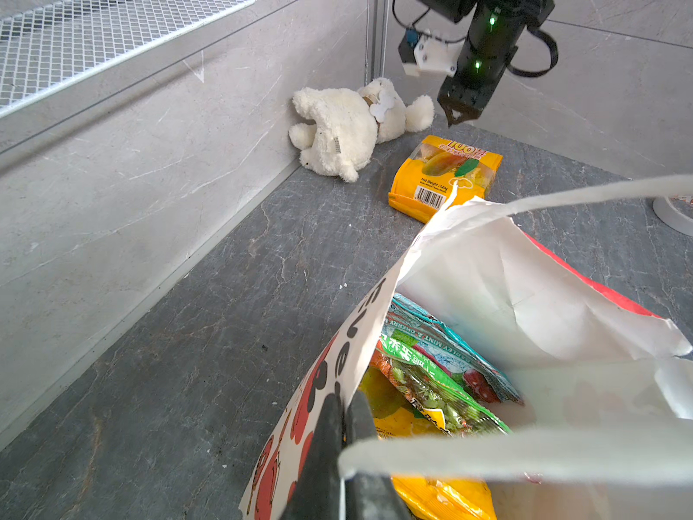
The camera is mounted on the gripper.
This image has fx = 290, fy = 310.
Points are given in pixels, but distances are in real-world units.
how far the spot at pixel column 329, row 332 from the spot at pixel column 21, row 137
Close to 36.0cm.

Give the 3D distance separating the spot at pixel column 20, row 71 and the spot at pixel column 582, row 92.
Just about 77.2cm.

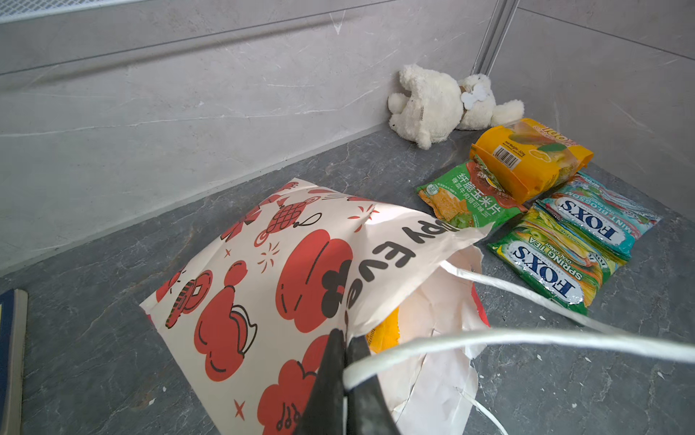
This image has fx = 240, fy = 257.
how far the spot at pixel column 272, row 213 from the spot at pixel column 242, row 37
Close to 29.3cm.

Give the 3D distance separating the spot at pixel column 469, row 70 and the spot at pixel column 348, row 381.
Just about 79.5cm.

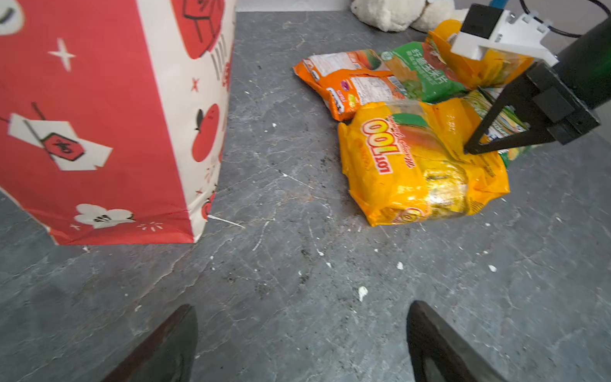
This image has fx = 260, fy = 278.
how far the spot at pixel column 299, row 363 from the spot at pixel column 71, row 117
Close to 21.2cm.

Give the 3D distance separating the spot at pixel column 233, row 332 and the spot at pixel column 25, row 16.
Just about 21.1cm.

